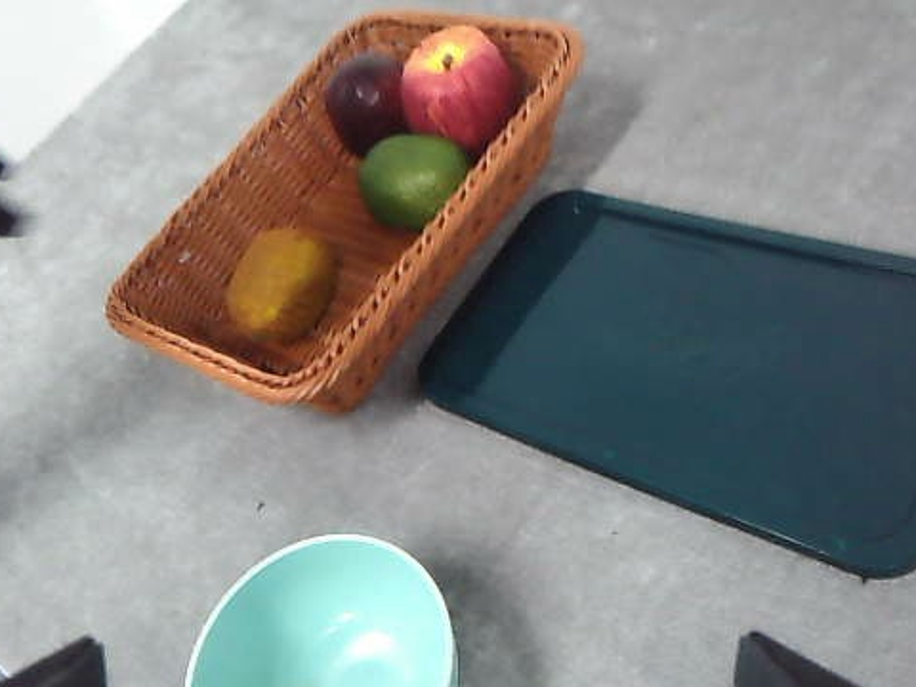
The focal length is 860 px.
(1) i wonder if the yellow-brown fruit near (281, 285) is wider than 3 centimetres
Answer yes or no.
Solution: Yes
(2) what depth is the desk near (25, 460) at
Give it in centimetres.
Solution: That's 57.1 centimetres.
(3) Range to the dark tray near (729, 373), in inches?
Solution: Estimated at 16.7 inches.
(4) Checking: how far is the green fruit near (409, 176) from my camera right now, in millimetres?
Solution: Looks like 499 millimetres.
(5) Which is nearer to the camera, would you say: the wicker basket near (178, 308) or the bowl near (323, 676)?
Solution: Going with the bowl.
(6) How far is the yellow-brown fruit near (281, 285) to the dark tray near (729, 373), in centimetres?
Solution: About 24.8 centimetres.
